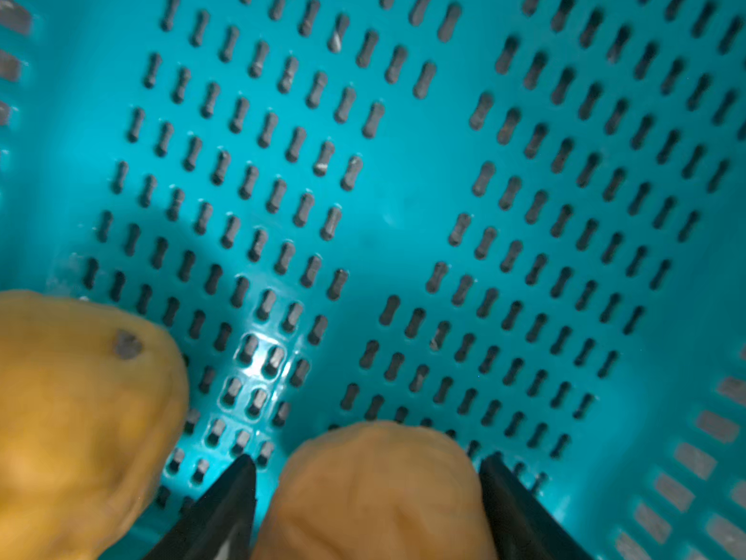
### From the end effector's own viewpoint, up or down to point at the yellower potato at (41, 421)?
up

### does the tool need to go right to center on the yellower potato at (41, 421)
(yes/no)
no

